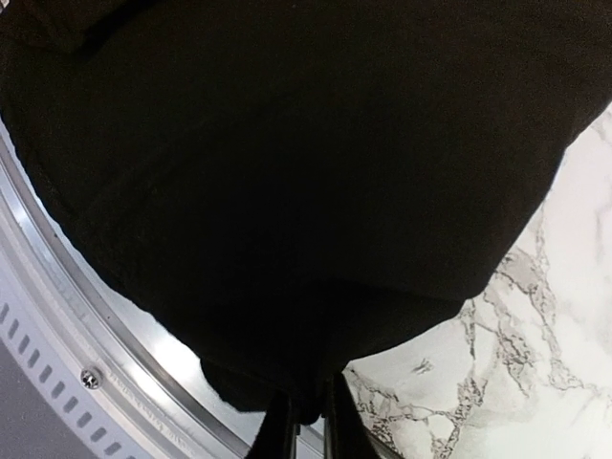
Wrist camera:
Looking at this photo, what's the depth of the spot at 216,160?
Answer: I'd estimate 11.9 cm.
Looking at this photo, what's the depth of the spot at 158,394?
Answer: I'd estimate 12.4 cm.
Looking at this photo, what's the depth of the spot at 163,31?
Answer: I'd estimate 11.3 cm.
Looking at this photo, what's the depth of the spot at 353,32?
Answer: I'd estimate 11.1 cm.
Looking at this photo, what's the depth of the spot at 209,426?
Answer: I'd estimate 12.4 cm.
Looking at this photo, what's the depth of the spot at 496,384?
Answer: I'd estimate 11.4 cm.
